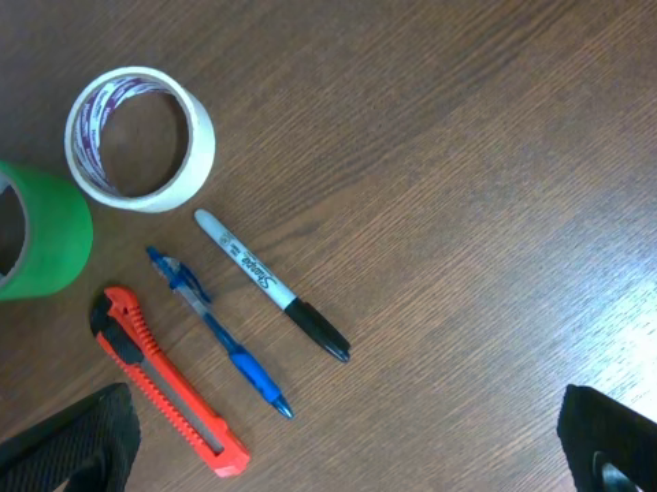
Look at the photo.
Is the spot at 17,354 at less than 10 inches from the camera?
Nope.

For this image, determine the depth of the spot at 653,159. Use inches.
10.2 inches.

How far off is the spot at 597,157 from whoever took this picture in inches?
10.4 inches.

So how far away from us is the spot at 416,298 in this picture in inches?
11.0 inches.

